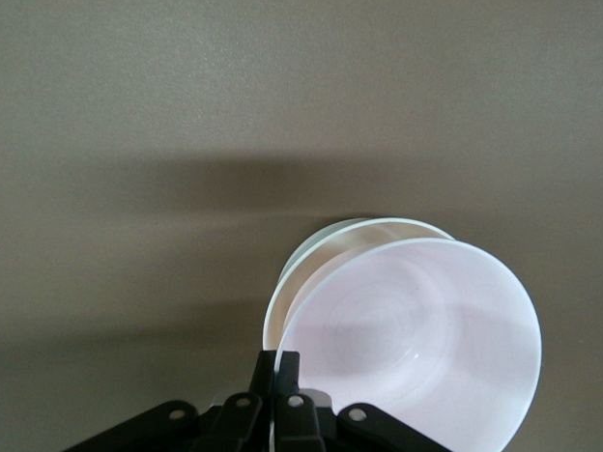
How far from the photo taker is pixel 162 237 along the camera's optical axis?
20.3 centimetres

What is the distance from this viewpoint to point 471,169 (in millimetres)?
216

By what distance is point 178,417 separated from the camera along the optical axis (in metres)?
0.107

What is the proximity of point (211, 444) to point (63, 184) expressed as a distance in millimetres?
156

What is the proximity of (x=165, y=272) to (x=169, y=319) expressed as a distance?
3.0cm

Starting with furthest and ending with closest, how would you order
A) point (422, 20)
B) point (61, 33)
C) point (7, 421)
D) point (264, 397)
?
point (7, 421) → point (422, 20) → point (61, 33) → point (264, 397)

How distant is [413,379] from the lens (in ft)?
0.666

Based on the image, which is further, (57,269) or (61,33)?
(57,269)

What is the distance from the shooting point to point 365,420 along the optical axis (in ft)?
0.346

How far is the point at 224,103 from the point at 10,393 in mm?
208

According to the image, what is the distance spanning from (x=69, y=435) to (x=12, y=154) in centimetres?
17.3

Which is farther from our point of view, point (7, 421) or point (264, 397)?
point (7, 421)

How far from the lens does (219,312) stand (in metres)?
0.221

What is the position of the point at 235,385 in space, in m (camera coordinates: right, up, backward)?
(-0.042, -0.102, -0.236)

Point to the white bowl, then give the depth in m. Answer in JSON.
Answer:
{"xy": [308, 262], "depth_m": 0.201}

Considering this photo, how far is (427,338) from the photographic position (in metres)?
0.205

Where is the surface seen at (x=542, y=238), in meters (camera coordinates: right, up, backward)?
(0.155, -0.008, -0.239)

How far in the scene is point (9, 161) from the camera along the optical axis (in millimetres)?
179
